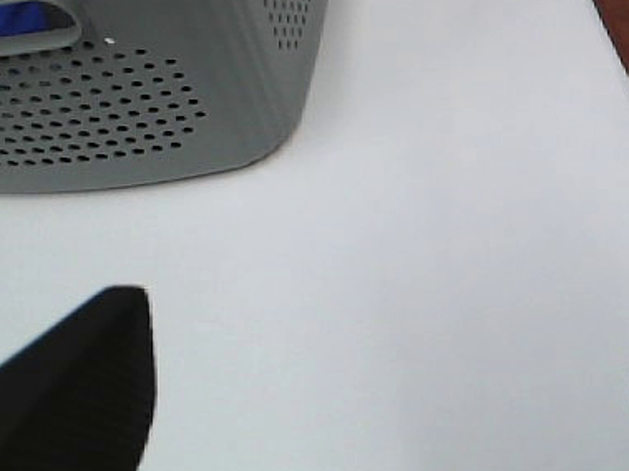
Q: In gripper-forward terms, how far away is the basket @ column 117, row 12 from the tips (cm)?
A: approximately 26.4 cm
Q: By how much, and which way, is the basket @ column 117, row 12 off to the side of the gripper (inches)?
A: 4.7 in to the left
